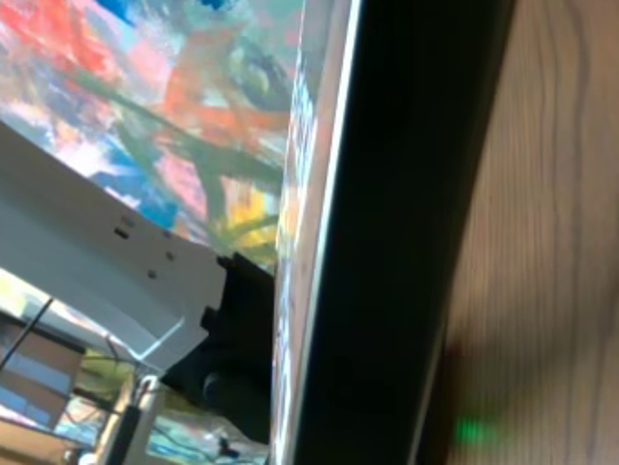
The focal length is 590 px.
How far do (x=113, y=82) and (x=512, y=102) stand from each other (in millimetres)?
775

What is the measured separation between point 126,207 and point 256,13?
611 millimetres

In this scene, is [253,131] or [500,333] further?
[253,131]

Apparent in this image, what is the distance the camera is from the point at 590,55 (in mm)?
389

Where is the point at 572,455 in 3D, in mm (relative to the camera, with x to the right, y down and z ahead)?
(123, 104, 270)

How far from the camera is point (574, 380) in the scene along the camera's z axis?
0.29 meters

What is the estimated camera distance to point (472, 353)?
375 mm

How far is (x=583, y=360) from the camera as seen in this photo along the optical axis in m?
0.29

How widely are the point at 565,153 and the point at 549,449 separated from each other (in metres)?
0.18

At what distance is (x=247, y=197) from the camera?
3.968 ft

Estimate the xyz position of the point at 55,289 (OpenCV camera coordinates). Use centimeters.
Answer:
(-13.1, 3.0, 30.5)

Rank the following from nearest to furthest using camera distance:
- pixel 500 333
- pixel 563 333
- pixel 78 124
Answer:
pixel 563 333 → pixel 500 333 → pixel 78 124

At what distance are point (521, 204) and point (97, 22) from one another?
0.79m

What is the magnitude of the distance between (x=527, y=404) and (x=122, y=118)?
3.157 ft

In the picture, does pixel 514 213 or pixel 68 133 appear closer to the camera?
pixel 514 213

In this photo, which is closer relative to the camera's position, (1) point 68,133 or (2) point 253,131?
(2) point 253,131

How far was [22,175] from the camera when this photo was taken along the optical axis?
29.3 cm

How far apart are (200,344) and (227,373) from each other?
0.02 metres

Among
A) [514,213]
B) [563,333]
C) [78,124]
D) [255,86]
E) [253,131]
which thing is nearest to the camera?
[563,333]

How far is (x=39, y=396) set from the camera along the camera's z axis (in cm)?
216.7

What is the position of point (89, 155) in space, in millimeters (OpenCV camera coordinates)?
(-445, -156, 1206)

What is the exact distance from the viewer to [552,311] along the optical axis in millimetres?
323

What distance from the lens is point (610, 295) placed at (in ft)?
0.94
